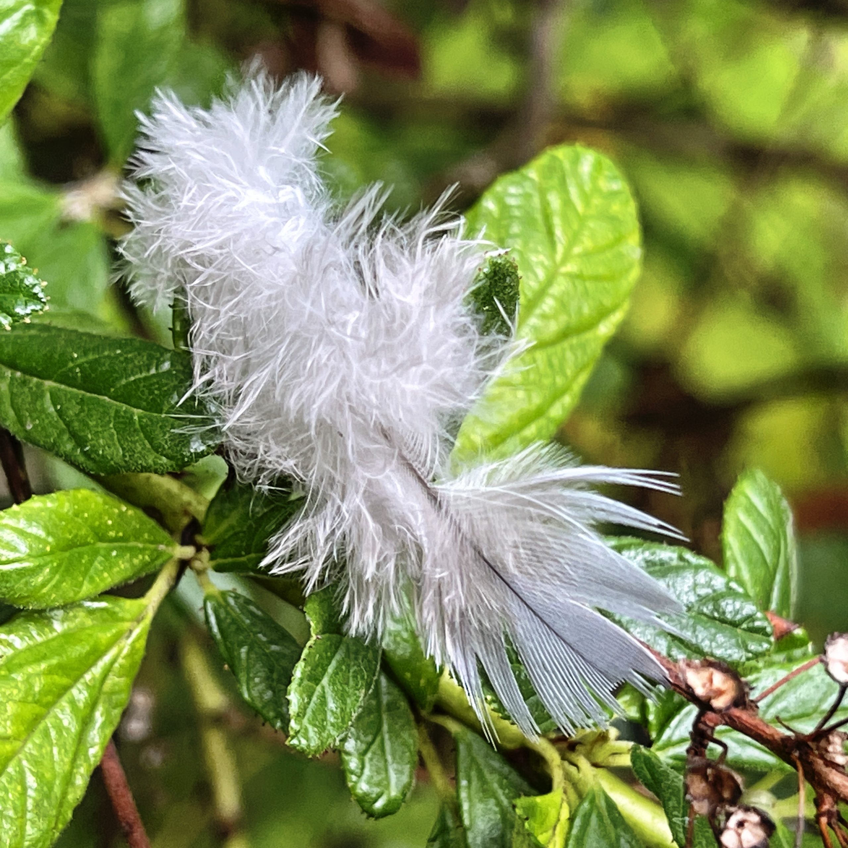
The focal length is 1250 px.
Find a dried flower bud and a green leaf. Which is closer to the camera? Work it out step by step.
Dried flower bud: pixel (715, 683), depth ≈ 7.5 cm
Green leaf: pixel (555, 289), depth ≈ 9.8 cm
Compare the depths: 7.5 < 9.8
Answer: dried flower bud
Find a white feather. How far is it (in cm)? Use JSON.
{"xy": [376, 402], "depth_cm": 8.6}
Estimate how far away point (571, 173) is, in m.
0.102
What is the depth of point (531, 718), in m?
0.083
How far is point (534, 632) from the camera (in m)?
0.086
